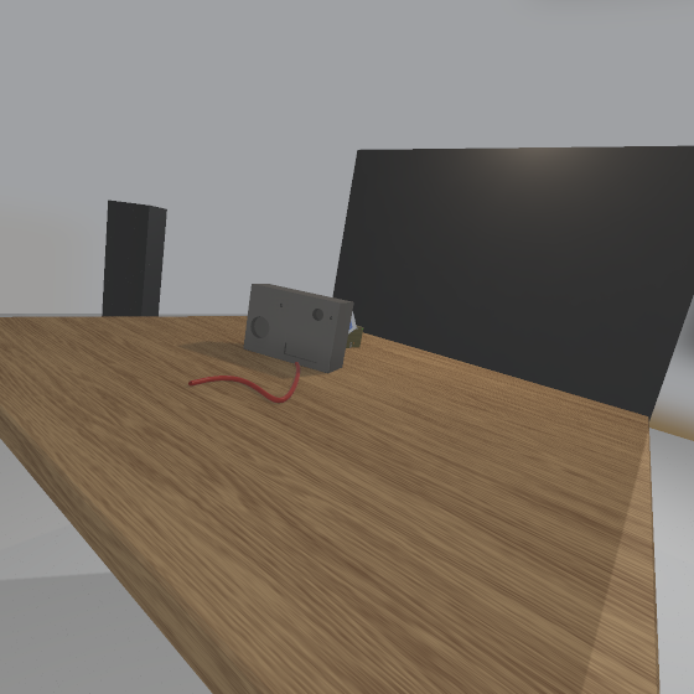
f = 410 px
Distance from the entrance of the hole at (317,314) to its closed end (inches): 0.5
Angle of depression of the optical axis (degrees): 12
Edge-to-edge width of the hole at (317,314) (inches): 0.7
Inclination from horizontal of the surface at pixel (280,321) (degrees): 90
